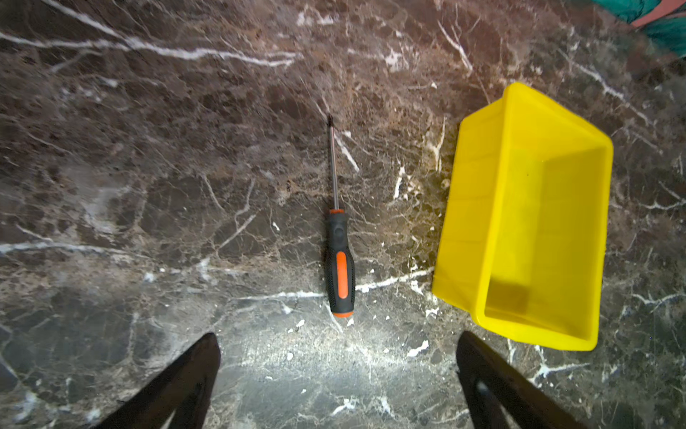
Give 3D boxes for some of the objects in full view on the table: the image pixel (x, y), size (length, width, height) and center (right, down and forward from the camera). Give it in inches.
1. black and orange screwdriver: [339, 268], [7.2, 1.0, 1.2], [-0.4, 0.0, 9.7] in

